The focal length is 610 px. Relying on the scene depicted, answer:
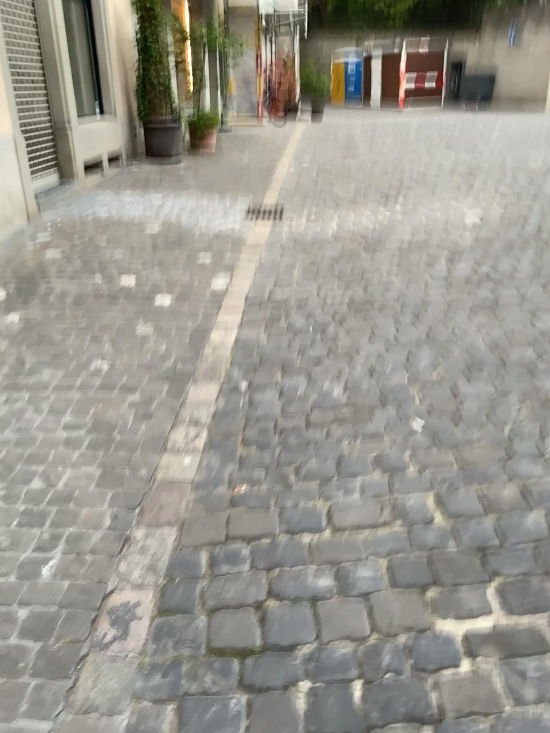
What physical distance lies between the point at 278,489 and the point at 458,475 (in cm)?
64

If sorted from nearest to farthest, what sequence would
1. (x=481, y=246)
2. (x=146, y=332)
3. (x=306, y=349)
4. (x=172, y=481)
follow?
(x=172, y=481) → (x=306, y=349) → (x=146, y=332) → (x=481, y=246)

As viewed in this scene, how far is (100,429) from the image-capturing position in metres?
2.53

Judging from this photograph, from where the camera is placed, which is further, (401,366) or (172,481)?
(401,366)

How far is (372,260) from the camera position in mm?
4285

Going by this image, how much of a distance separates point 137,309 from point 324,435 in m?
1.68

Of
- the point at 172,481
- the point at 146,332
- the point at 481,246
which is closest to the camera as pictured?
the point at 172,481

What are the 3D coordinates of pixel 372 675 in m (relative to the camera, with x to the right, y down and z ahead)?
(0.24, 0.77, 1.52)

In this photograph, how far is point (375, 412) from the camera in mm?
2562

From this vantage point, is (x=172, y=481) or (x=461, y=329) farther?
(x=461, y=329)

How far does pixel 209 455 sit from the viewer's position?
2.39 m

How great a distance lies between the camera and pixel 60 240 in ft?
15.9

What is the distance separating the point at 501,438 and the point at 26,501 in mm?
1753

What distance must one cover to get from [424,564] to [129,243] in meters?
3.69

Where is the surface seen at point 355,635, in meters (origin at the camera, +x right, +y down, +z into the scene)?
(0.21, 0.72, 1.62)

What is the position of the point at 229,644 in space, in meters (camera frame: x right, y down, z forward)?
(-0.13, 0.75, 1.64)

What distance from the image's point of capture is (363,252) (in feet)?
14.7

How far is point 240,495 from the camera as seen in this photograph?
2.17 metres

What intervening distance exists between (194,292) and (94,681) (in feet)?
8.82

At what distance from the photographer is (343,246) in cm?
462

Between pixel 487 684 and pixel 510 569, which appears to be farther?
pixel 510 569

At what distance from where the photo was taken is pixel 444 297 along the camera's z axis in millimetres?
3604

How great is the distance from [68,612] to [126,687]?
12.1 inches
